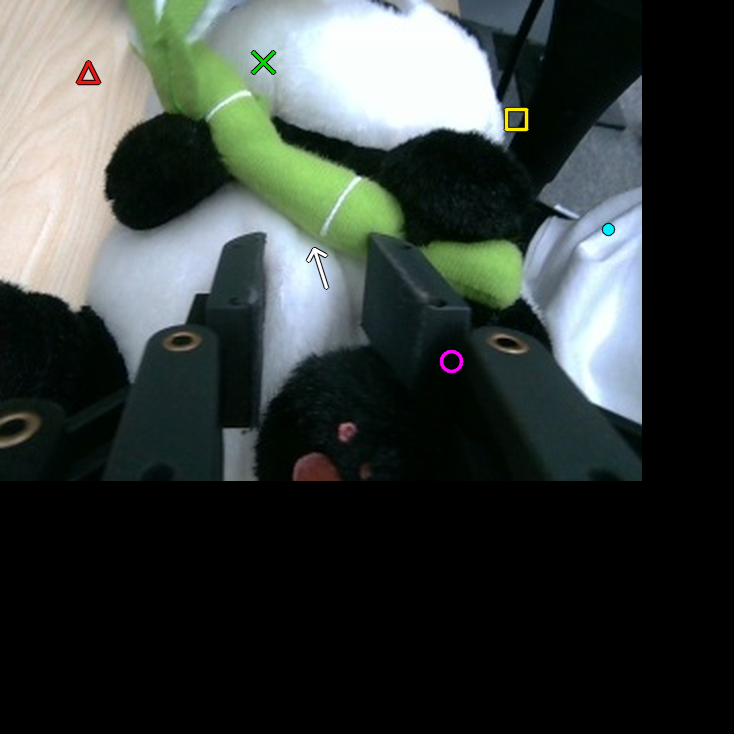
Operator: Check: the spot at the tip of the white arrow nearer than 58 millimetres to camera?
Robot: Nope.
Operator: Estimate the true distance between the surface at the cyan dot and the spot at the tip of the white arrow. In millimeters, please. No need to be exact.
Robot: 291 millimetres.
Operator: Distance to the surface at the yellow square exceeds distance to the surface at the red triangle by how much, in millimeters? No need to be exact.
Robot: 1046 millimetres.
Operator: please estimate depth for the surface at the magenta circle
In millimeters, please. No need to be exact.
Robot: 79 millimetres.
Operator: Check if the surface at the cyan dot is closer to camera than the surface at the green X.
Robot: Nope.
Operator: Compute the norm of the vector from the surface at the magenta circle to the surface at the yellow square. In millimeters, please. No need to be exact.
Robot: 1372 millimetres.
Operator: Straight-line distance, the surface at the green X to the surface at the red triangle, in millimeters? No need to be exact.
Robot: 154 millimetres.
